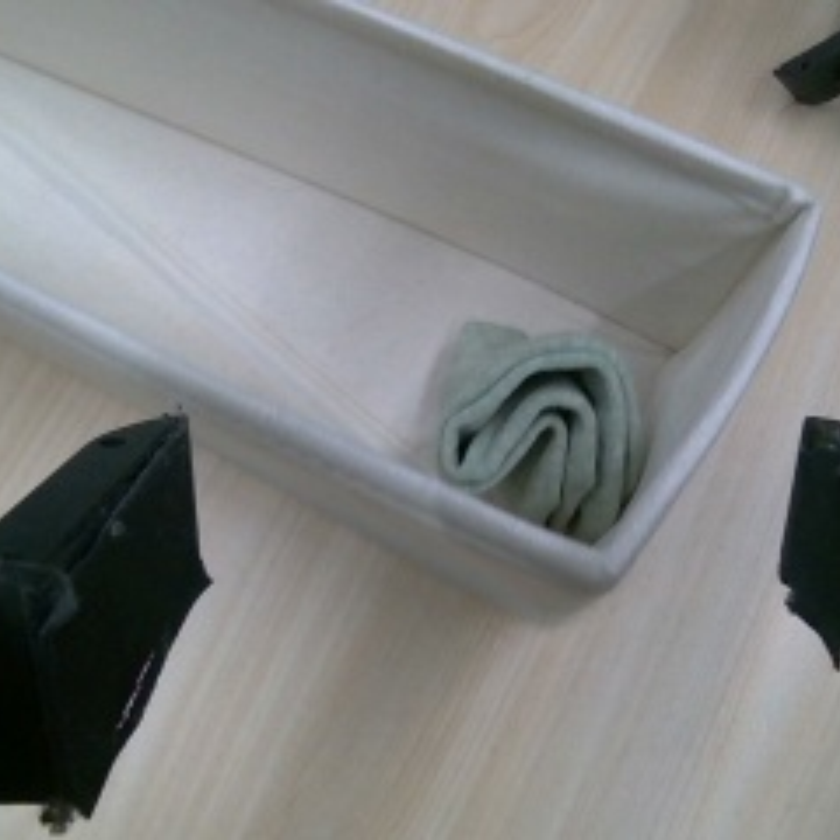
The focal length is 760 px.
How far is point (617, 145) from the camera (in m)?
0.18
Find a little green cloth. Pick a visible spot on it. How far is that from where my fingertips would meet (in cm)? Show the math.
Where the fingertips would meet: pixel (488, 470), depth ~ 11.4 cm
Little green cloth: pixel (540, 435), depth ~ 17.3 cm
Forward = object depth - fingertip depth = 17.3 - 11.4 = 5.9 cm
Right of the fingertips ~ 1.7 cm
Down from the fingertips ~ -0.4 cm
Total distance = sqrt(forward**2 + right**2 + down**2) = sqrt(5.9**2 + 1.7**2 + (-0.4)**2) = 6.2 cm
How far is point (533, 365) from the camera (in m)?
0.16
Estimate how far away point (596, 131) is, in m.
0.18
